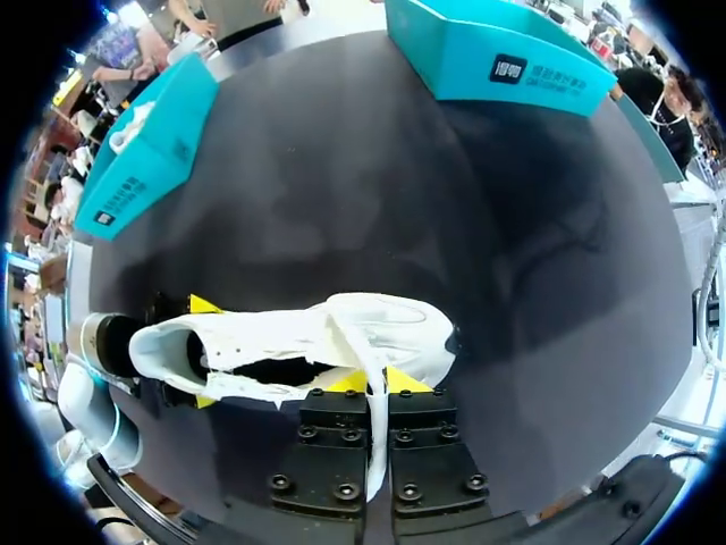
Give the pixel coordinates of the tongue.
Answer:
(379, 429)

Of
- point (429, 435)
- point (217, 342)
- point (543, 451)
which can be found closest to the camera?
point (429, 435)

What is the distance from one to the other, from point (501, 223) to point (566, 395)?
0.229 m

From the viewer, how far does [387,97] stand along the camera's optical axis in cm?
27.4

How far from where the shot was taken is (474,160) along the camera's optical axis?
25.1 cm

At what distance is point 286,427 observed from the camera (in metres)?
0.217

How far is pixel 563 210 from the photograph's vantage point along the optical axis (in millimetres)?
235

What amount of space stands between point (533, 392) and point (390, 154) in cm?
32.2

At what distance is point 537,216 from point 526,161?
8.3 cm

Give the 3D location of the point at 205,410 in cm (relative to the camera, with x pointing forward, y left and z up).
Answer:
(22.4, 23.6, -17.9)

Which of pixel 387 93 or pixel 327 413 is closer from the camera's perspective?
pixel 327 413

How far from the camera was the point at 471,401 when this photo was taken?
8.30 inches

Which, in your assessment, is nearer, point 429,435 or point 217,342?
point 429,435

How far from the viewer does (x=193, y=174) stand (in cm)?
28.1

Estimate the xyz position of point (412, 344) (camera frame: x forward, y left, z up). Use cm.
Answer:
(15.6, -2.2, -4.4)

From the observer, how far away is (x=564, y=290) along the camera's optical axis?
0.724 ft

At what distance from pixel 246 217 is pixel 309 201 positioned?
86mm

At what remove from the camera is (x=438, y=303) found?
9.02 inches
